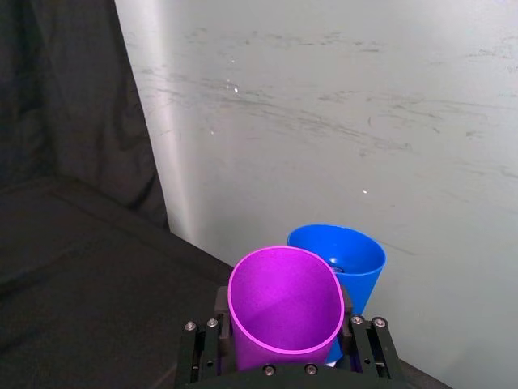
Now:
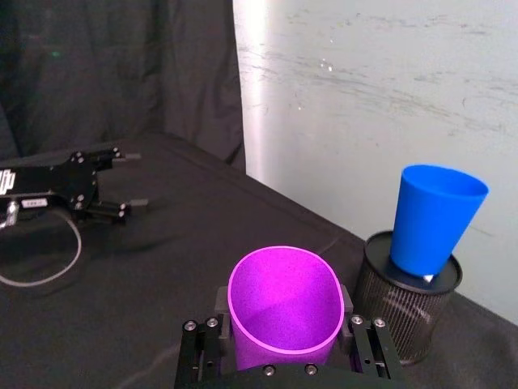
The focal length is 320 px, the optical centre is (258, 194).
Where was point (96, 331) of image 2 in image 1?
out of view
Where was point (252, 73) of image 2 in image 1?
[160, 96]
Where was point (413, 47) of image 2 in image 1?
[314, 66]
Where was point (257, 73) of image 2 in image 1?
[165, 96]
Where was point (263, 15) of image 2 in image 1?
[161, 35]
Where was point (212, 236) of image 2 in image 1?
[93, 317]
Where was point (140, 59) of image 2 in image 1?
[11, 93]
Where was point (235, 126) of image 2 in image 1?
[145, 157]
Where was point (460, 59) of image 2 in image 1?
[359, 77]
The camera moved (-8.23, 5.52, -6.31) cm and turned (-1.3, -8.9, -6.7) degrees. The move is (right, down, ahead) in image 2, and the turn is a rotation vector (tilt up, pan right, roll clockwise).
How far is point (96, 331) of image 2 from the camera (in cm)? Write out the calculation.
Same point in image 1: out of view, so can't triangulate
Depth by eye ≈ 31.7 cm
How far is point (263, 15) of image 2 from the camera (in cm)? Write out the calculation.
Same point in image 1: (161, 35)
Lens distortion: small
Without the rotation = (161, 35) rotated by (1.3, 8.9, 6.7) degrees = (231, 24)
Disparity in x = 231 - 263 = -32 px
Pixels from centre = 231 - 258 = -27 px
Depth = (focal length * move right - pixels from centre * move ahead) / disparity = (320 * (-8.23) - (-27) * (-6.31)) / (-32) = (-2633.6 - 170.37) / (-32) = -2803.97 / (-32) = 87.6 cm
